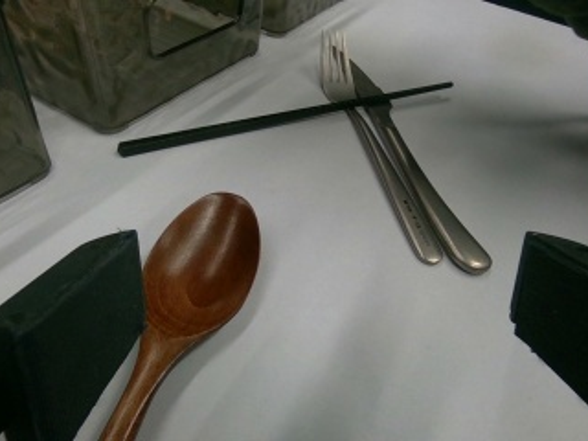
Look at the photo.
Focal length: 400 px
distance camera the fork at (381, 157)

235 millimetres

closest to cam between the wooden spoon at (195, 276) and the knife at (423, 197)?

the wooden spoon

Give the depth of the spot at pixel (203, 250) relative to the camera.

151 millimetres

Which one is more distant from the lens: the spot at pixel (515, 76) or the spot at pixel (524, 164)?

the spot at pixel (515, 76)

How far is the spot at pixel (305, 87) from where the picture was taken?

283 millimetres

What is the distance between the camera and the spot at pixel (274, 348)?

150 millimetres

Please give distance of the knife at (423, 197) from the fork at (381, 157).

37 millimetres

